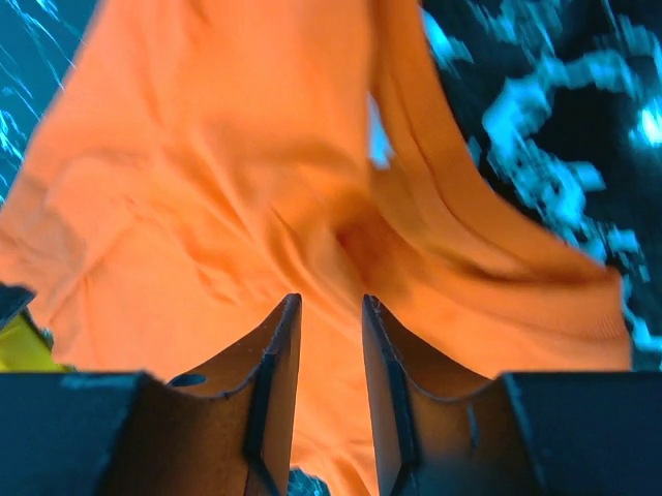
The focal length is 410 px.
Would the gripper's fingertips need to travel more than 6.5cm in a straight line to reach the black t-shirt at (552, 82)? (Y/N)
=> Y.
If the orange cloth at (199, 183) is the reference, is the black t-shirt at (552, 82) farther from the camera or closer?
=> Closer.
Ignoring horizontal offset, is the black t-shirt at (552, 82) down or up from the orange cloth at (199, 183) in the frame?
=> Up.
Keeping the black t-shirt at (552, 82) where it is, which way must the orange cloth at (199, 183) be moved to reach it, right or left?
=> Right.
